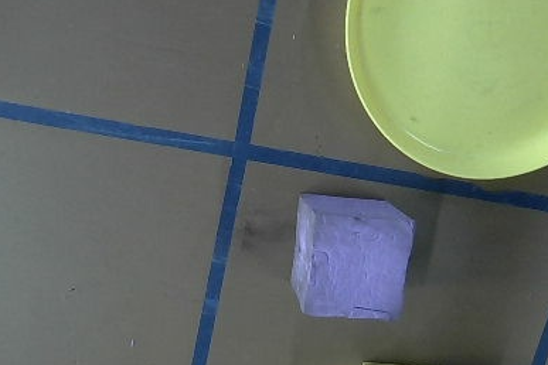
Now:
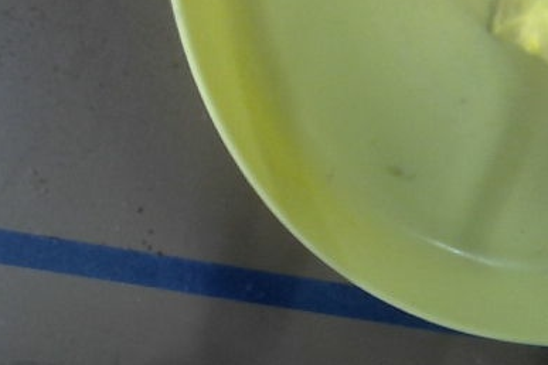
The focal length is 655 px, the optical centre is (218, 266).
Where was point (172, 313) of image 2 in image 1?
[324, 184]
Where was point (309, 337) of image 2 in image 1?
[380, 195]
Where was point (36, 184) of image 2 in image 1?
[278, 127]
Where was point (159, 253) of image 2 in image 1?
[322, 156]
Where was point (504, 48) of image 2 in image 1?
[447, 73]
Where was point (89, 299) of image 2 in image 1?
[292, 178]
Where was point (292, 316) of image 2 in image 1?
[373, 185]
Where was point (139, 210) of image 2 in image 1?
[316, 137]
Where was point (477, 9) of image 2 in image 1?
[437, 60]
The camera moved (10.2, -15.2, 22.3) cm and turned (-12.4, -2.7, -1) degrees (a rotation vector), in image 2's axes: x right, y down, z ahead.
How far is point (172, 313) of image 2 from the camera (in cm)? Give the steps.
In image 1: (324, 184)
Lens distortion: small
Without the rotation = (324, 184) rotated by (12.4, 2.7, 1) degrees = (365, 34)
Parallax in y = 34 − 313 = -279 px
Pixels from centre = 34 − 266 = -232 px
Depth = (focal length × move down − pixels from centre × move ahead) / parallax = (655 × (-15.2) − (-232) × 22.3) / (-279) = (-9956 − (-5173.6)) / (-279) = -4782.4 / (-279) = 17.1 cm
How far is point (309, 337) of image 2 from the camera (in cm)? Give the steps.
In image 1: (380, 195)
Lens distortion: small
Without the rotation = (380, 195) rotated by (12.4, 2.7, 1) degrees = (425, 47)
Parallax in y = 47 − 337 = -290 px
Pixels from centre = 47 − 266 = -219 px
Depth = (focal length × move down − pixels from centre × move ahead) / parallax = (655 × (-15.2) − (-219) × 22.3) / (-290) = (-9956 − (-4883.7)) / (-290) = -5072.3 / (-290) = 17.5 cm
